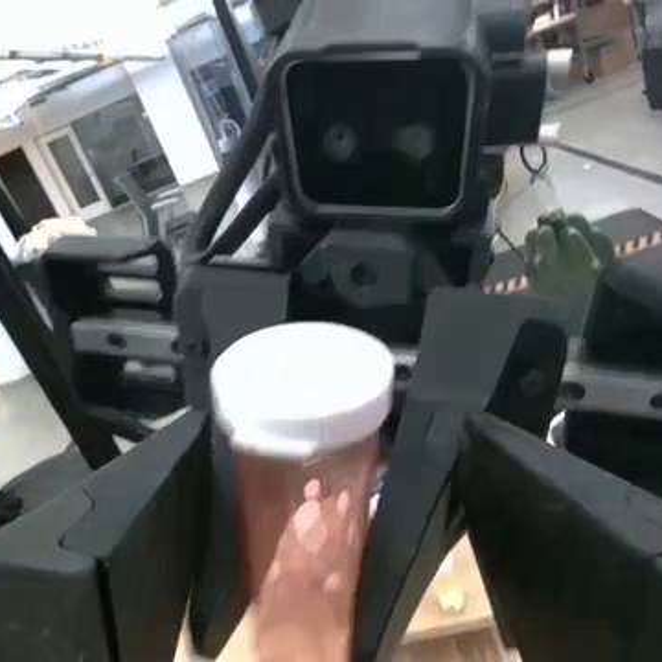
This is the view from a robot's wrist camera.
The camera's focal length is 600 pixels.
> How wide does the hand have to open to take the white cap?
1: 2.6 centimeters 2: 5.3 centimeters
1: 2.6 centimeters
